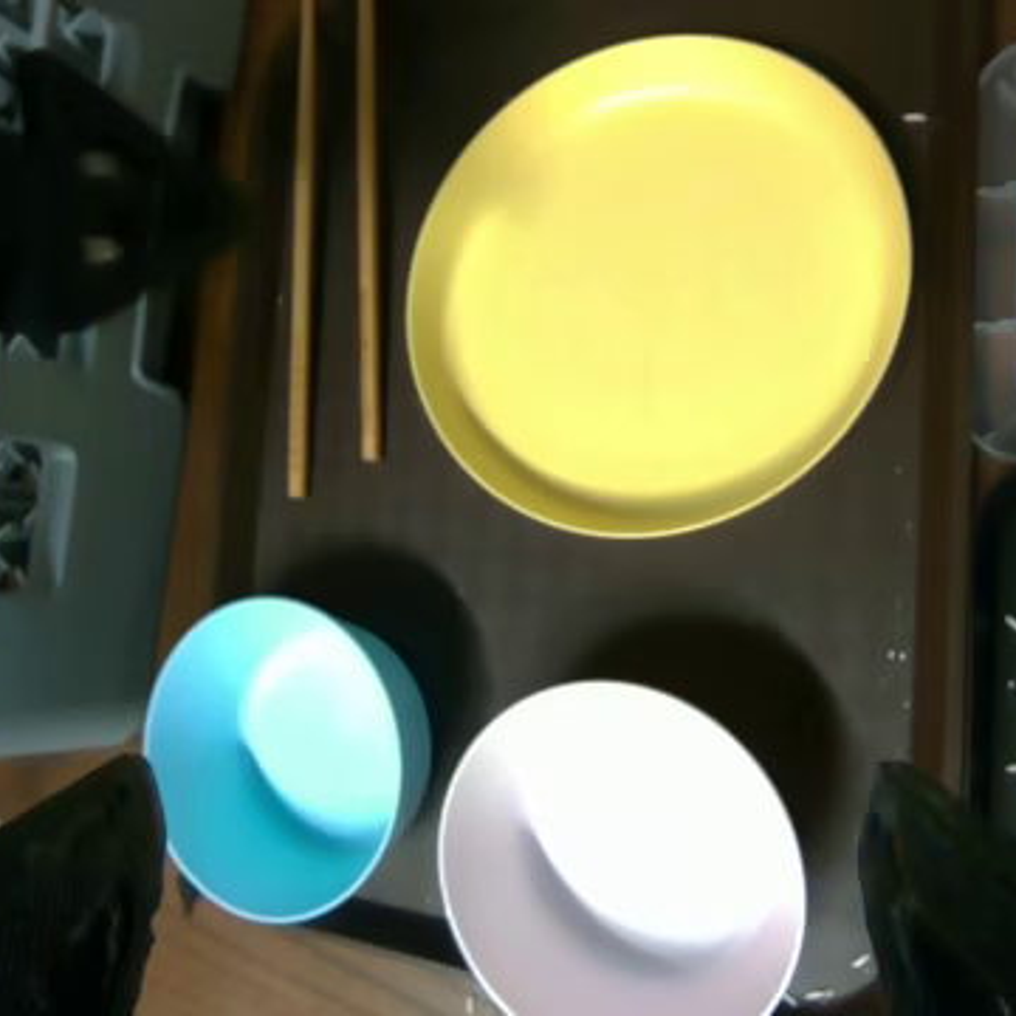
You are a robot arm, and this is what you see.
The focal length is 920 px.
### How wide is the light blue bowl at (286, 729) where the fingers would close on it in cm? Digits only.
11.5

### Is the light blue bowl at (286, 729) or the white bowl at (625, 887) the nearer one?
white bowl

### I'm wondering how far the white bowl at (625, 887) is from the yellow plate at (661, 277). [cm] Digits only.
22.3

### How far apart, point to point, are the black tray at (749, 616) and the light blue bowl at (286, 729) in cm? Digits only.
20.2

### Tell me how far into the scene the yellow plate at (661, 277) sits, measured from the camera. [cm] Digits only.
34.7

